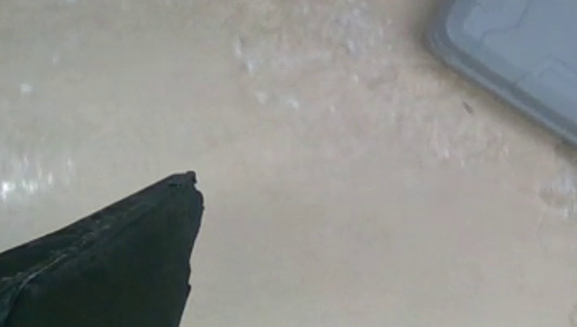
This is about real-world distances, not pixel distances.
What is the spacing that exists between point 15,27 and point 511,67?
257 millimetres

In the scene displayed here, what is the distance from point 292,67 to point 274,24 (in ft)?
0.086

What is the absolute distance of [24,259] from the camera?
0.108 m

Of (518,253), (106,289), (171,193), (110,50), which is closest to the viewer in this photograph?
(106,289)

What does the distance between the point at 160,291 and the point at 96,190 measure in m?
0.268

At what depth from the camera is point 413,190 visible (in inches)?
16.51

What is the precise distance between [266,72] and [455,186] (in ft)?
0.426

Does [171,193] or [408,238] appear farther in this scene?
[408,238]

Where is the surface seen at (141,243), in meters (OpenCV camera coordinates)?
(-0.023, 0.013, 0.129)

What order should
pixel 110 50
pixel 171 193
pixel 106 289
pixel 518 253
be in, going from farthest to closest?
pixel 518 253, pixel 110 50, pixel 171 193, pixel 106 289

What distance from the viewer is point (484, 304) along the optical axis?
426 mm

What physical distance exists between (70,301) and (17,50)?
310 mm

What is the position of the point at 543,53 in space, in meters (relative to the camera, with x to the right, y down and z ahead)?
(0.142, -0.061, 0.380)

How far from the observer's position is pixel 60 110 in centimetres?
39.3

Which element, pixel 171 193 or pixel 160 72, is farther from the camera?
pixel 160 72

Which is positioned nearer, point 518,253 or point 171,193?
point 171,193

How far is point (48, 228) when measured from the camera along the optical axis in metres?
0.393

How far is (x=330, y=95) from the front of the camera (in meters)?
0.412

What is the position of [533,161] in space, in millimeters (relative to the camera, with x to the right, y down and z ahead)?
(153, 0, 431)

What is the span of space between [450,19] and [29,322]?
31.8cm

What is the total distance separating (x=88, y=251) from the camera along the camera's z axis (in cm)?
11.2

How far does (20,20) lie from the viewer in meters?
0.390

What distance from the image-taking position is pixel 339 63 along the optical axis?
413mm
